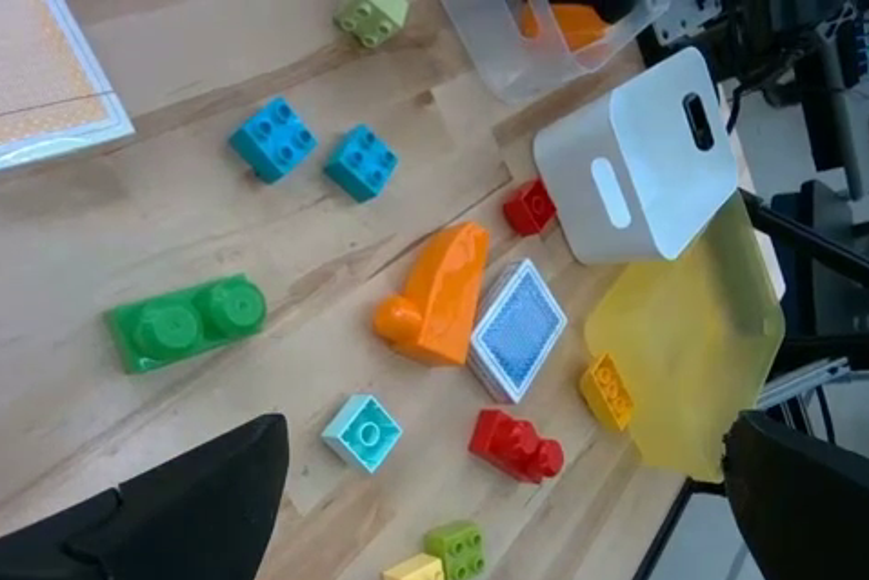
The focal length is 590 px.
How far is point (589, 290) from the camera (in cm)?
52.3
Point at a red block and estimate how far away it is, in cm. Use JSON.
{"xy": [508, 444], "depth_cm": 39.8}
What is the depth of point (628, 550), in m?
0.53
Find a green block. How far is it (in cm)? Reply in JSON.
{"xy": [173, 326], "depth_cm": 25.5}
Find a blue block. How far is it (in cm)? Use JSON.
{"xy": [273, 142], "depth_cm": 31.1}
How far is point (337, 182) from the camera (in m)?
0.36
